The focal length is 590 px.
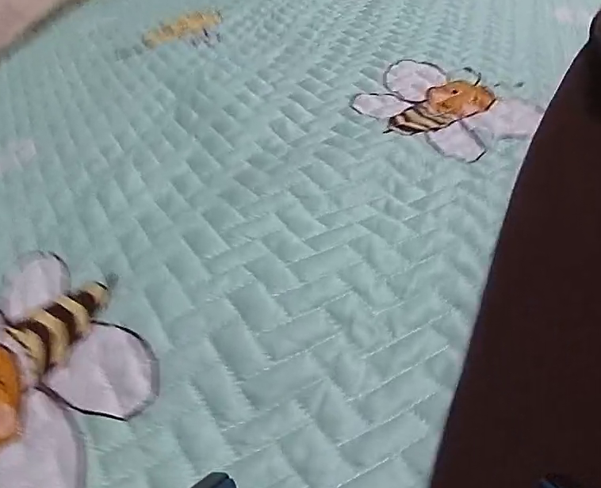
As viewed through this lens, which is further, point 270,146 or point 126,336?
point 270,146

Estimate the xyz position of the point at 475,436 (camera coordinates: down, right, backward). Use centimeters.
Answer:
(5.6, 5.1, -16.2)

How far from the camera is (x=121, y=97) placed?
474mm

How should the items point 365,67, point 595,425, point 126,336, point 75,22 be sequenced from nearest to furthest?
1. point 595,425
2. point 126,336
3. point 365,67
4. point 75,22

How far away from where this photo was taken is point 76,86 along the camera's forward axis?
0.521 metres

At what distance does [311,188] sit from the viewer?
31.8 cm

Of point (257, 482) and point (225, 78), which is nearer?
point (257, 482)

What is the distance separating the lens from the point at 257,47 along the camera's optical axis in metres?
0.517

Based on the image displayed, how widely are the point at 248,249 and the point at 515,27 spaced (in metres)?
0.379

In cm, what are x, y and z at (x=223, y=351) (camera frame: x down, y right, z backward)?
(4.2, -3.1, -23.0)

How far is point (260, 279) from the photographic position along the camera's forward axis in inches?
10.36

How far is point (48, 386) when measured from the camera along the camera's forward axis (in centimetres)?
22.7

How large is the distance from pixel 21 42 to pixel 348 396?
28.14 inches

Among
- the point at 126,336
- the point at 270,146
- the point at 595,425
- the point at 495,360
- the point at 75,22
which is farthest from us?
the point at 75,22

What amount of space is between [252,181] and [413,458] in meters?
0.195

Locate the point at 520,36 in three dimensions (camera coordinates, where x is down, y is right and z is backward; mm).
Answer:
(-193, 189, -486)

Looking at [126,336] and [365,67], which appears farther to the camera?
[365,67]

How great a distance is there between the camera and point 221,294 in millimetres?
258

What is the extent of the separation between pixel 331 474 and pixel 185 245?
0.491ft

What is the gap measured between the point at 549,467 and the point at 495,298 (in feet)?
0.229

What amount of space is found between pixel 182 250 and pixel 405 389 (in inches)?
5.37

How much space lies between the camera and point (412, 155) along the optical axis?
33.4 centimetres

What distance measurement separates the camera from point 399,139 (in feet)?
1.151
